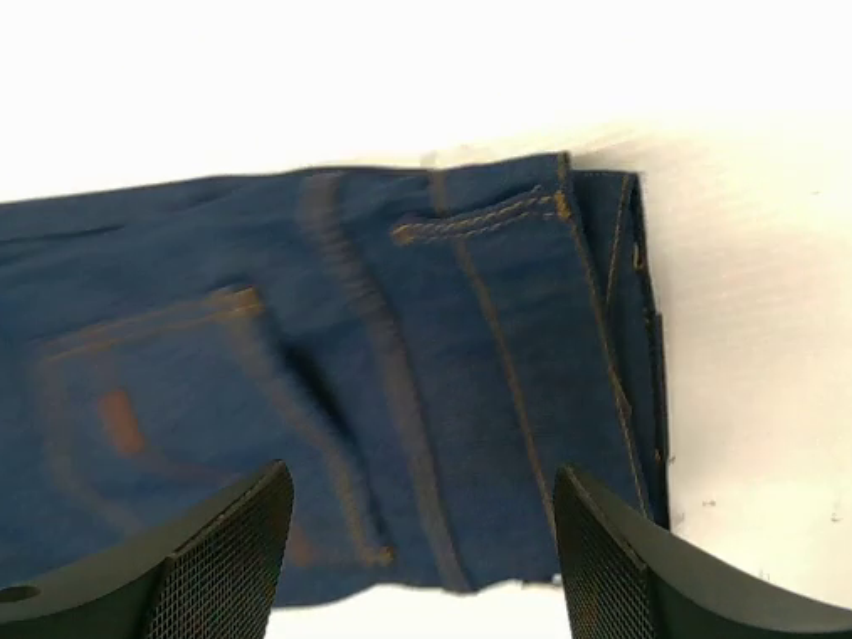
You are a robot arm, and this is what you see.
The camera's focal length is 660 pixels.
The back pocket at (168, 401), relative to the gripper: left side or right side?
Left, that's it.
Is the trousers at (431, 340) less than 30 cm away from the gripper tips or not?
yes
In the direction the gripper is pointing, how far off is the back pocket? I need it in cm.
The back pocket is 9.5 cm ahead.
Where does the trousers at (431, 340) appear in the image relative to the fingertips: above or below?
The trousers at (431, 340) appears above the fingertips in the image.
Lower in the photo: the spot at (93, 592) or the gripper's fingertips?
The spot at (93, 592) is lower in the photo.
